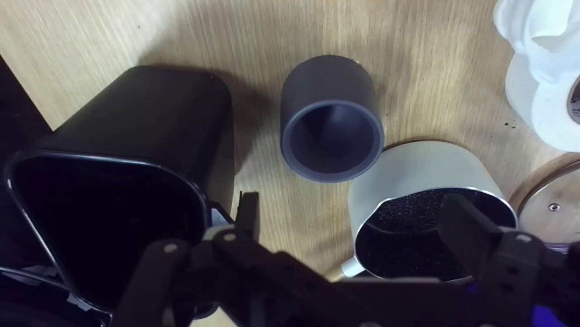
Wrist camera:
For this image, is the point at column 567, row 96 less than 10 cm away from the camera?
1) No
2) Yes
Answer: 1)
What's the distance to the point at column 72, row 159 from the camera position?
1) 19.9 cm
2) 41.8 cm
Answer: 1)
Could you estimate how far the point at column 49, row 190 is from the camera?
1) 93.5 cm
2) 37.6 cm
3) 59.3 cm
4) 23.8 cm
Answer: 4)
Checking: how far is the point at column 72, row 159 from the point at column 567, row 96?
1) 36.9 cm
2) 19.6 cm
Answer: 1)
